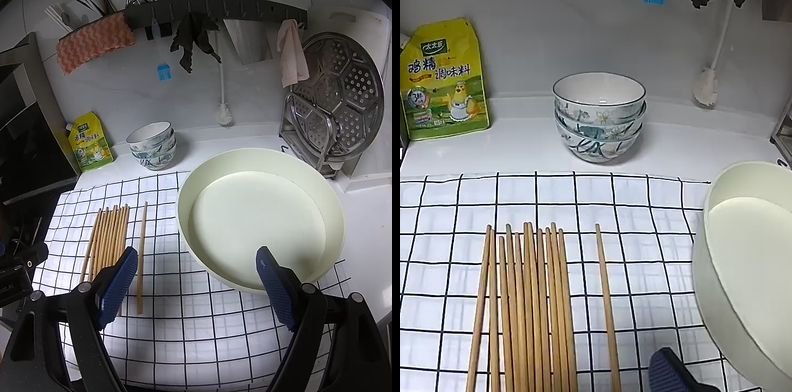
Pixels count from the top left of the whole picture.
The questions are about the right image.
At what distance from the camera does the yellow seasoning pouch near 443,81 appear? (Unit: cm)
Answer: Around 42.7 centimetres.
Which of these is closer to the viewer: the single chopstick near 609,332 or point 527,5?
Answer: Pretty sure it's the single chopstick near 609,332.
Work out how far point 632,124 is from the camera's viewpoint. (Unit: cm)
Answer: Depth: 40.6 centimetres.
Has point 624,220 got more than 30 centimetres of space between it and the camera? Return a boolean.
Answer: True
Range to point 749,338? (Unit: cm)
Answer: It's about 24.6 centimetres away.
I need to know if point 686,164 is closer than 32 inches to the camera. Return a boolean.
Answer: True
